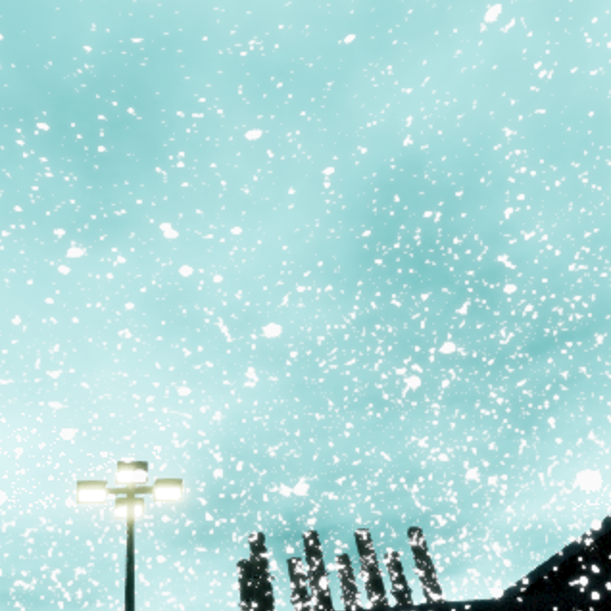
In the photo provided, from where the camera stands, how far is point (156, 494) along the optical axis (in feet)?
47.4

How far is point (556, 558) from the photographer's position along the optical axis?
137 ft

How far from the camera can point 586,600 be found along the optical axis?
30668 mm

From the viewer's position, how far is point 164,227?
5.04 meters

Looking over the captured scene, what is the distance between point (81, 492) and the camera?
13.8 metres
